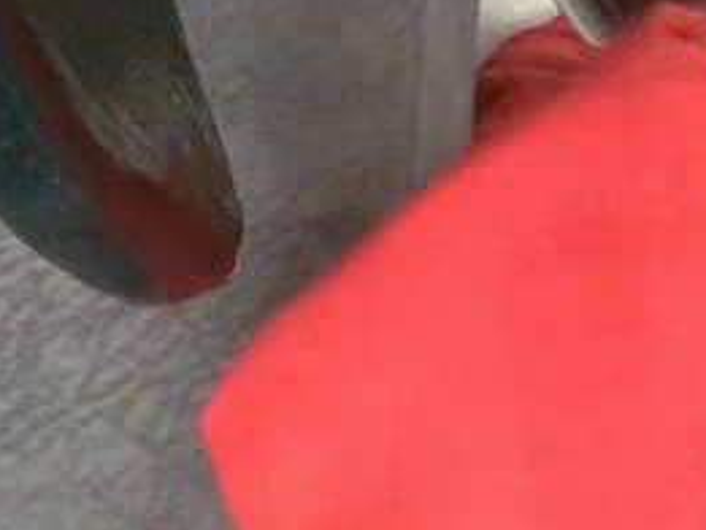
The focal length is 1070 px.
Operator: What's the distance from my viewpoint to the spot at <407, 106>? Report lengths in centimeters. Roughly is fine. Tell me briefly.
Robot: 21 cm or so.
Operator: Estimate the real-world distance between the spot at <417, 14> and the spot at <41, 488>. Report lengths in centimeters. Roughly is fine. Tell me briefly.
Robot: Roughly 11 cm in a straight line.
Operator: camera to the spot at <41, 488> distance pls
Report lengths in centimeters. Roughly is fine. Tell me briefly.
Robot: 18 cm, roughly.
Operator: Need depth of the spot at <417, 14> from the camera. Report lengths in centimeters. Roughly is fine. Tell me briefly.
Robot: Estimated at 21 cm.
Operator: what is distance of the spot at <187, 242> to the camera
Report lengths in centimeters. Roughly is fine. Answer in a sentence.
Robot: That's 9 cm.
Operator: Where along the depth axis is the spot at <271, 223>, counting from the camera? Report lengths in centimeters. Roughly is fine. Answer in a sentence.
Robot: It's 19 cm away.
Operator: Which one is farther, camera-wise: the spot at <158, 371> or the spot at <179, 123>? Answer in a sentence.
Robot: The spot at <158, 371> is more distant.
